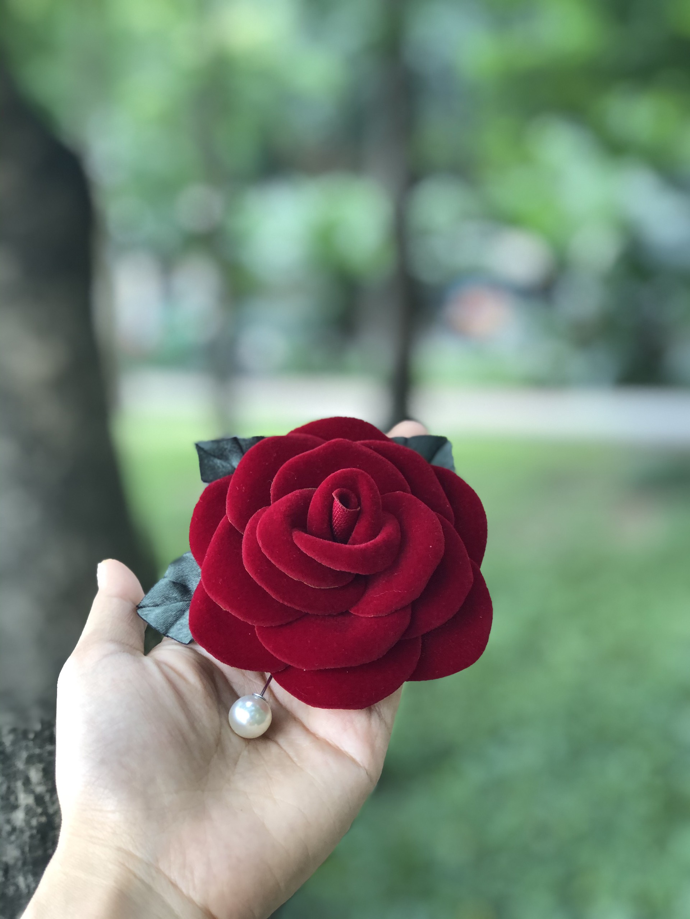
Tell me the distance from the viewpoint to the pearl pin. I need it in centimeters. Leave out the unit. 29.7
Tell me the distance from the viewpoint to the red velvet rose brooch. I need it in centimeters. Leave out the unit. 25.9
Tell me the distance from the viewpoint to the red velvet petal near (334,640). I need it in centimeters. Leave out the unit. 26.9
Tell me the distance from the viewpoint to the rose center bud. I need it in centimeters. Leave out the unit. 26.7
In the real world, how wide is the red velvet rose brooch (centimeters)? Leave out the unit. 8.8
